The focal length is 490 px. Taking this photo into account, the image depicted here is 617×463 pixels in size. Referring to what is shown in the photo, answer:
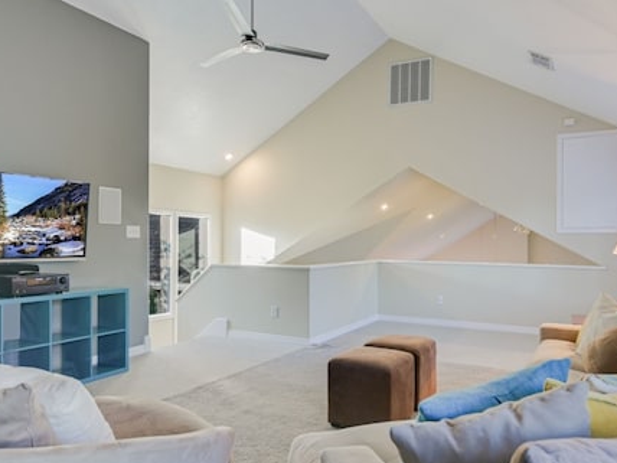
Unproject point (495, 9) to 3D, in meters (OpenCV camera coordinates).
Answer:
(1.41, -1.67, 3.69)

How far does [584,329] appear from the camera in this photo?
9.94 ft

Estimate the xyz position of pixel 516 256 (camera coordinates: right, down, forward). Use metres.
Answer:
(4.48, 0.53, 10.40)

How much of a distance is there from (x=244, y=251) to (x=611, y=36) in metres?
6.06

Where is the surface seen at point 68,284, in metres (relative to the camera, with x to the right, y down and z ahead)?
(-1.94, 0.44, 4.06)

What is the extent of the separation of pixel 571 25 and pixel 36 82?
161 inches

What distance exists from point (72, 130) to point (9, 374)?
11.5 feet

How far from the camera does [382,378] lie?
2.86m

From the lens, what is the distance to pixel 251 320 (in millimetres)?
5817

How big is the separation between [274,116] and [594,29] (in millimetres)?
4686

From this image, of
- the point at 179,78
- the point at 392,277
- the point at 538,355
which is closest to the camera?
the point at 538,355

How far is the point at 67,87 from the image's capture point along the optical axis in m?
4.38

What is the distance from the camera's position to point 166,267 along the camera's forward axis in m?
7.95

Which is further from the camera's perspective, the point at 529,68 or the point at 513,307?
the point at 513,307

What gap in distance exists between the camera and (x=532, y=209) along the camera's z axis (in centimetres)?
575

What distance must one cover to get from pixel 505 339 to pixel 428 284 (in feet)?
4.48

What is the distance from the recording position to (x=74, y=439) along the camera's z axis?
4.17 feet

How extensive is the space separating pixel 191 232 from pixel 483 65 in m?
5.06

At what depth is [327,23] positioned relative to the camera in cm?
583

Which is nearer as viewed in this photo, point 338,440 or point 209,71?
point 338,440

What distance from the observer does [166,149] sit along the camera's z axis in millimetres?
6997

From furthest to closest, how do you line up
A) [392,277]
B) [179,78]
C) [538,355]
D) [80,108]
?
[392,277] → [179,78] → [80,108] → [538,355]
